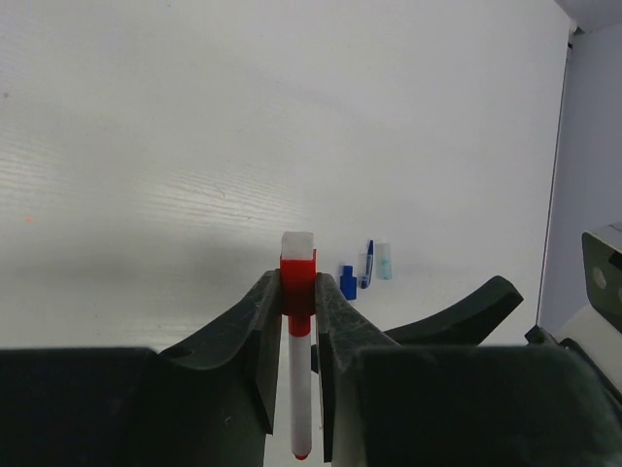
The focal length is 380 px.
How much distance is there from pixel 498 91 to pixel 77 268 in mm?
536

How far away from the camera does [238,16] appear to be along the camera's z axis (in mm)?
301

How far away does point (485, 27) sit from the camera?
49.0cm

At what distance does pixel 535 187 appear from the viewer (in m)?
0.592

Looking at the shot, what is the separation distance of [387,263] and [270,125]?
0.185 m

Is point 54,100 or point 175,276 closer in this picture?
point 54,100

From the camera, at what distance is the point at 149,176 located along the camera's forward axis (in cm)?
26.9

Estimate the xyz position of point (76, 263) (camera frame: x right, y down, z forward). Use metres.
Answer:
(-0.155, 0.016, 0.247)

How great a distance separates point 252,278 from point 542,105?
0.548 meters

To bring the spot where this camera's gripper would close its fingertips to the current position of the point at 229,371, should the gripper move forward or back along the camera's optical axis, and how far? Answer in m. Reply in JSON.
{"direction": "back", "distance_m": 0.090}

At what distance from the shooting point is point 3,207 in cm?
22.4

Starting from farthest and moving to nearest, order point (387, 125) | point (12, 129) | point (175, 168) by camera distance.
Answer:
point (387, 125), point (175, 168), point (12, 129)

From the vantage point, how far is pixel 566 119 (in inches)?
26.39

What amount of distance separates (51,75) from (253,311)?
0.762 ft

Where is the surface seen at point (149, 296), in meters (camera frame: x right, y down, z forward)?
(-0.119, 0.041, 0.274)

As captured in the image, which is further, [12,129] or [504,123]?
[504,123]

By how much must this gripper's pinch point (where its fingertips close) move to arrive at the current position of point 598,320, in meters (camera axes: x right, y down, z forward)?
(0.137, 0.021, 0.024)

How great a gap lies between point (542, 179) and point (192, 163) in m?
0.559

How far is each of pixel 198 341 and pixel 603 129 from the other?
76.8 centimetres

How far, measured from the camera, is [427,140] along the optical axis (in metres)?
0.439

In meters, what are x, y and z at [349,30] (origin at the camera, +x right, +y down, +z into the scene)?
(0.034, -0.201, 0.364)

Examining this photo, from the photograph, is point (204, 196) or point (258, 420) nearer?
point (258, 420)

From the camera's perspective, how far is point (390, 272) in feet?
1.331

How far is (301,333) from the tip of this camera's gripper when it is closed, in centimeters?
2.1

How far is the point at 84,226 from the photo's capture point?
0.814 feet

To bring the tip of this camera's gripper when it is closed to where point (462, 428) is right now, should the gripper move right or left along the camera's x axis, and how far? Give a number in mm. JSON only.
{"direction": "right", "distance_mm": 17}

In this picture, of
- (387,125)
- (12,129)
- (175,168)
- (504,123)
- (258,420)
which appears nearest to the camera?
(258,420)
